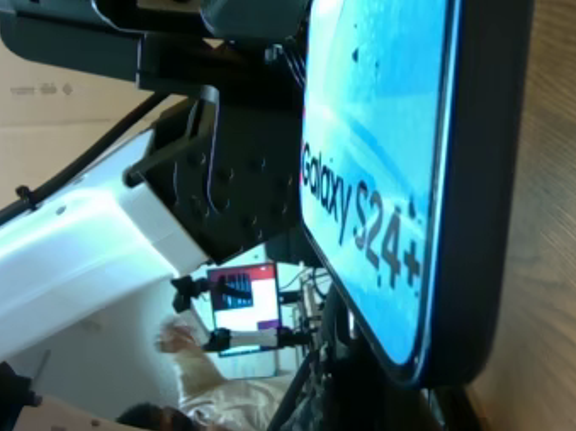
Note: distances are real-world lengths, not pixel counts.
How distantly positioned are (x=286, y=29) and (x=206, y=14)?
17 mm

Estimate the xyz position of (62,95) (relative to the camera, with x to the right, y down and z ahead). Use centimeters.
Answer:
(-32.4, -17.6, 84.7)

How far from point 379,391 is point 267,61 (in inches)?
7.22

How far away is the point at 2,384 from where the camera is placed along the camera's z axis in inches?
13.92

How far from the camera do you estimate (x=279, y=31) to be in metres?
0.122

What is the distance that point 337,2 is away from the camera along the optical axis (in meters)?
0.087

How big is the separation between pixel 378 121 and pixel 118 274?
0.220 metres

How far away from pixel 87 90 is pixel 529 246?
704 mm

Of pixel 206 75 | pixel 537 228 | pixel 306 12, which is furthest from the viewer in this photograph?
pixel 537 228

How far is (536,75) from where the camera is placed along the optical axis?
0.303 meters

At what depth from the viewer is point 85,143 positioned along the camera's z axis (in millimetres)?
872

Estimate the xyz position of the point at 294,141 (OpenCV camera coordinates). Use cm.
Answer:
(0.3, -3.0, 22.1)

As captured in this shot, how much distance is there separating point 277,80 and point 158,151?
5.8cm

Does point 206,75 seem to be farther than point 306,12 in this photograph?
Yes

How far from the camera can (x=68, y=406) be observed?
0.372 meters

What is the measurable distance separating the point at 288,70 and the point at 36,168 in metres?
0.750

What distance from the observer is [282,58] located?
0.752ft

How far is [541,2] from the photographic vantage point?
0.952ft

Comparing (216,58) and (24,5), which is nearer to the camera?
(24,5)

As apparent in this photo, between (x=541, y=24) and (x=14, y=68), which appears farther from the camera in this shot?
(x=14, y=68)

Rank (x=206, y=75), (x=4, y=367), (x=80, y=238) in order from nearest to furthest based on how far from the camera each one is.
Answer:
(x=206, y=75), (x=80, y=238), (x=4, y=367)

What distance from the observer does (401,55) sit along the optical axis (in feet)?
0.184

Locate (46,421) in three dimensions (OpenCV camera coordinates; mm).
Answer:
(-140, 121, 358)
